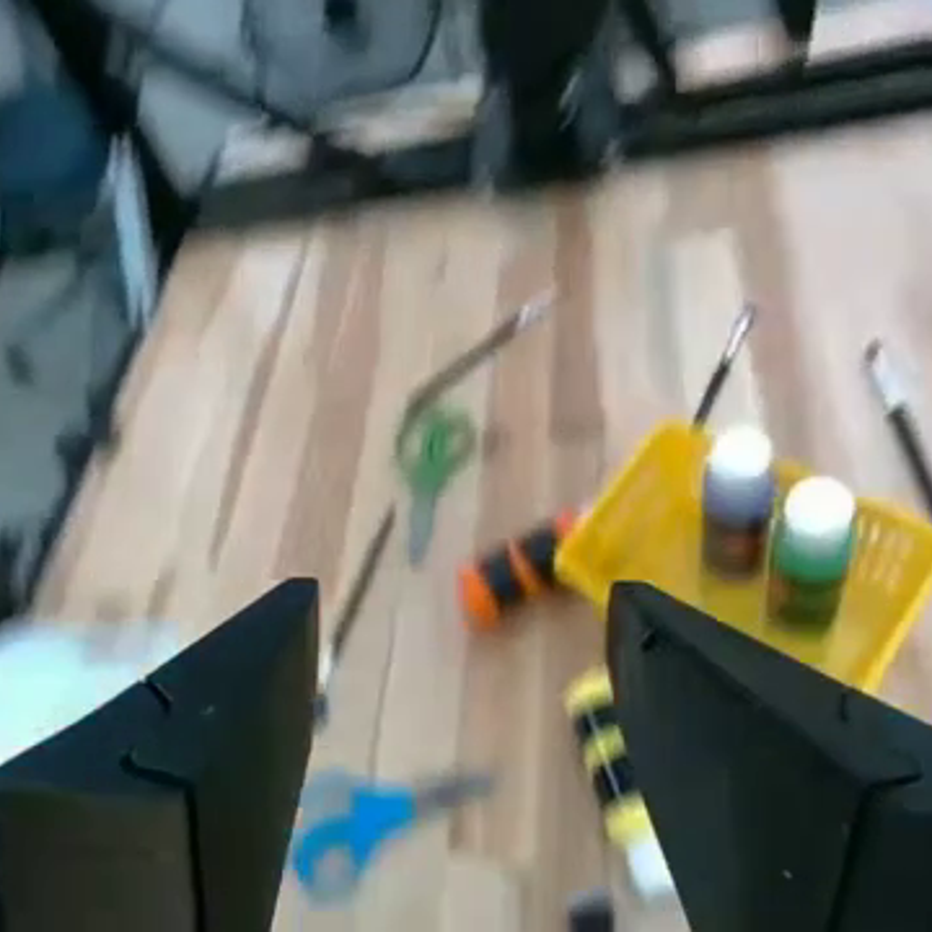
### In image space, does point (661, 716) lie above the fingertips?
no

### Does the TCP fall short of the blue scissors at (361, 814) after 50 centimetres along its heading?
no

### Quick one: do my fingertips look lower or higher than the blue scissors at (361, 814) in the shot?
higher

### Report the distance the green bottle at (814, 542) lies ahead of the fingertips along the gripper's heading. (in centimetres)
23.2 centimetres

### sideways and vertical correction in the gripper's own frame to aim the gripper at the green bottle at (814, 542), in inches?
6.9 inches right, 4.0 inches down

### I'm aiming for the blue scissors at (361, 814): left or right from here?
left

